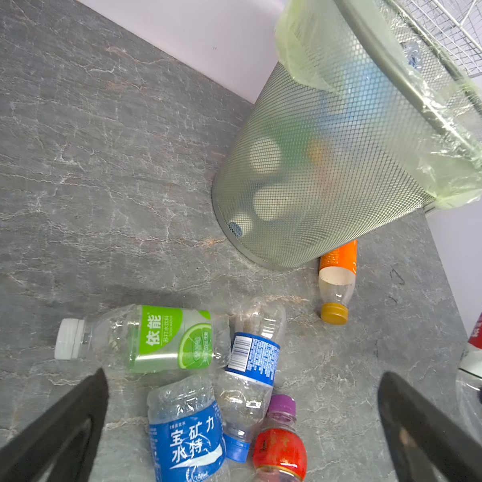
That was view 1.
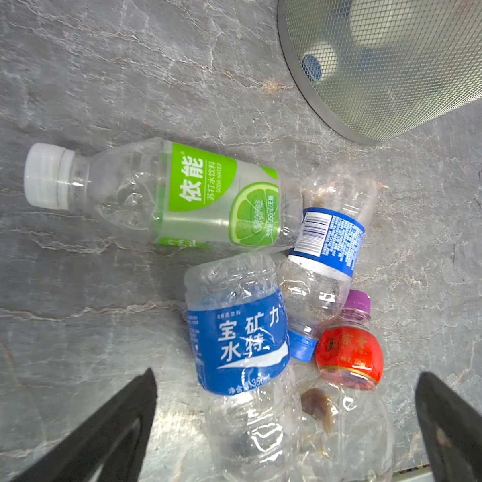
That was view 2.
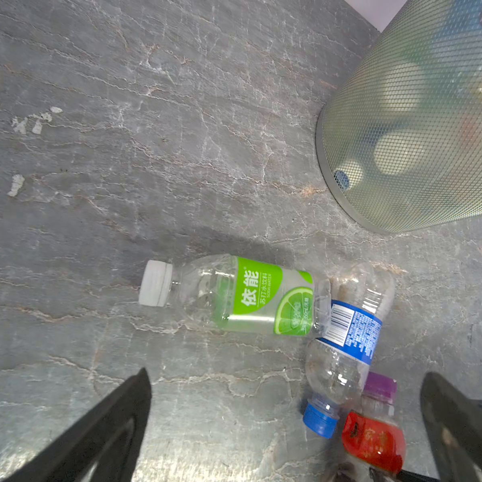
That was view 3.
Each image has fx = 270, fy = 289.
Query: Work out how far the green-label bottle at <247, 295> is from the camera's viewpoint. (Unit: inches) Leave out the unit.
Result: 8.5
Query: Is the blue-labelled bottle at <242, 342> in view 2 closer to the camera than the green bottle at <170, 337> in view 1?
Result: yep
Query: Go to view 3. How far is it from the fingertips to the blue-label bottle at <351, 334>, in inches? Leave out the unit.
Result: 7.2
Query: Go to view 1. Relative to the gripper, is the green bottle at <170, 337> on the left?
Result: yep
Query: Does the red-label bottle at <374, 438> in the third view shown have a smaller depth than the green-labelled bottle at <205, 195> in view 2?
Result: nope
